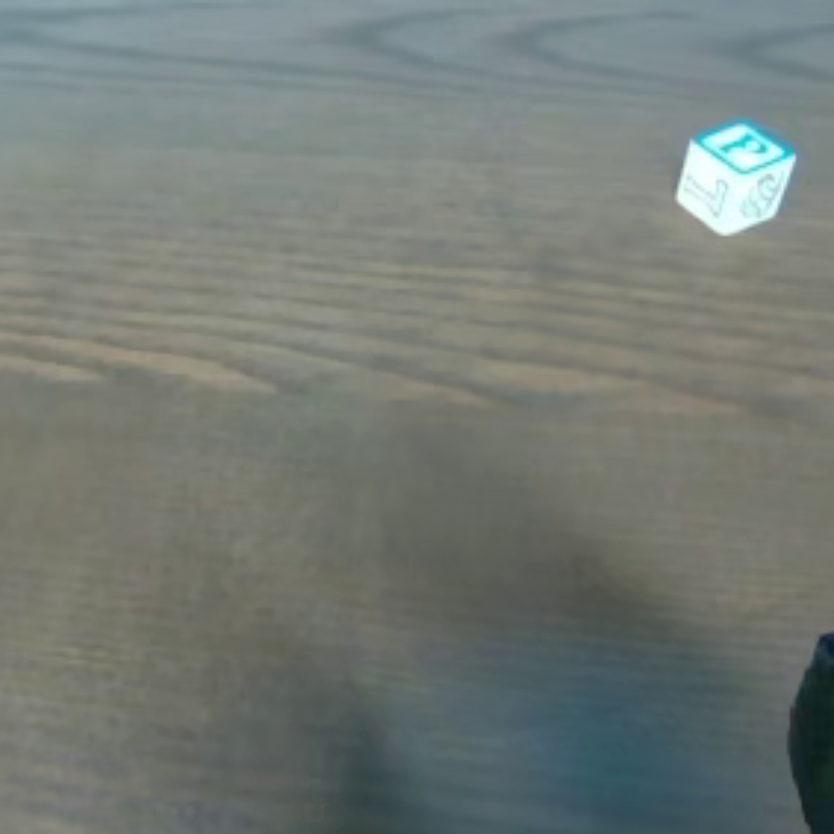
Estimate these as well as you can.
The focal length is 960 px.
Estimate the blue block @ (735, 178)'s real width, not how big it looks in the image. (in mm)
~43mm.
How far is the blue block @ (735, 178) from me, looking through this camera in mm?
~366mm.
